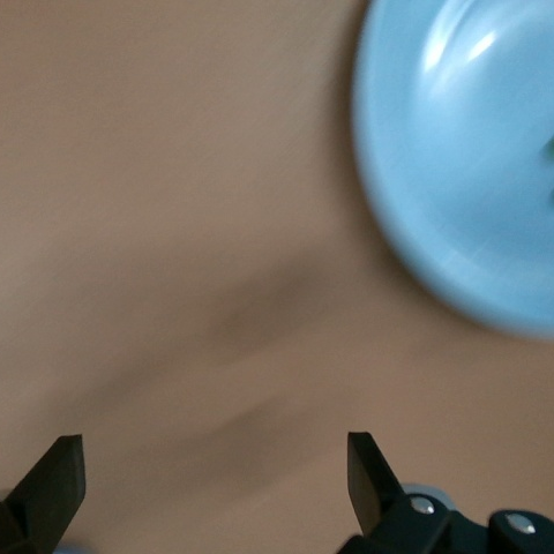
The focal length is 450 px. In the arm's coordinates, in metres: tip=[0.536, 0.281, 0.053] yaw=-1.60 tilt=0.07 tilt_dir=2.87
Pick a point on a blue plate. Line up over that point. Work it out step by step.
Blue plate: pixel (469, 85)
Spot straight below the gripper: (223, 378)
Error right in the picture ≈ 0.107 m
Error up in the picture ≈ 0.134 m
Picture right, in the arm's axes = (cos(yaw), sin(yaw)) = (cos(-1.60), sin(-1.60)) = (-0.029, -1.000)
Picture up, in the arm's axes = (-sin(yaw), cos(yaw)) = (1.000, -0.029)
Move = error right * picture right + error up * picture up = 0.107 * (-0.029, -1.000) + 0.134 * (1.000, -0.029) = (0.131, -0.111) m
New position = tip + move = (0.536, 0.281) + (0.131, -0.111) = (0.667, 0.170) m
Distance to move = sqrt(0.131^2 + (-0.111)^2) = 0.172 m
Already lined up (within 0.02 m)? 0.172 >= 0.02, so no
